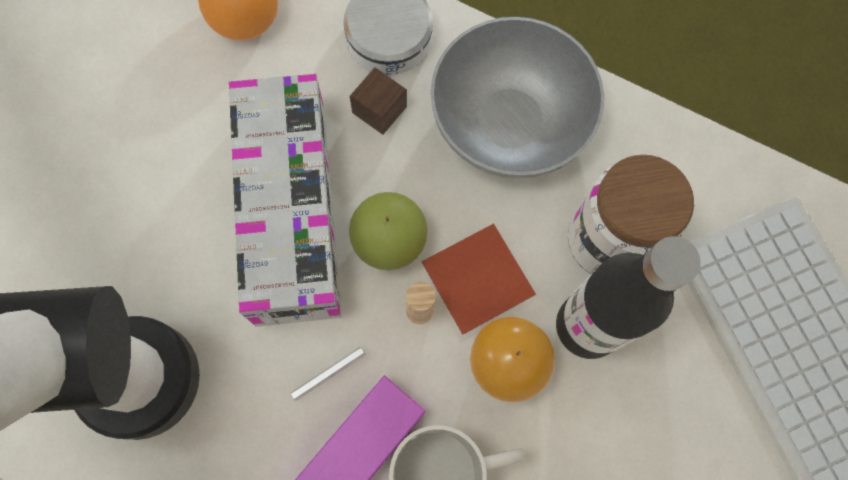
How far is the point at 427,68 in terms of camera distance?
75.2cm

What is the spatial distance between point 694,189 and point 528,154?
159 mm

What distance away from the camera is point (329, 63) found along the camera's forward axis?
2.465 ft

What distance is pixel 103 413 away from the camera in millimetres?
622

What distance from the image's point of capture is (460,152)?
0.67 metres

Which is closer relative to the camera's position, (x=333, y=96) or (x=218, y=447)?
(x=218, y=447)

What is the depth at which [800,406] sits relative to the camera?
65.1 cm

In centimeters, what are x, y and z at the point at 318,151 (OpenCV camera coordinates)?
(-8.9, -7.5, 65.0)

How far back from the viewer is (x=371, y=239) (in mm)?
642

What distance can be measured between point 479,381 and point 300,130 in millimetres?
259

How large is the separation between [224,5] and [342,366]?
342 millimetres

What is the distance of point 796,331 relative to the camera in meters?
0.67

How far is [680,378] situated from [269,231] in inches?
14.81

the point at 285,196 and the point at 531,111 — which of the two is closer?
the point at 285,196

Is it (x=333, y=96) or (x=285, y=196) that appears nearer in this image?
(x=285, y=196)

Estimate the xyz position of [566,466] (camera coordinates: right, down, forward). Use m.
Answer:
(0.121, 0.192, 0.651)

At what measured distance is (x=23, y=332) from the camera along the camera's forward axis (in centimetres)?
42.1
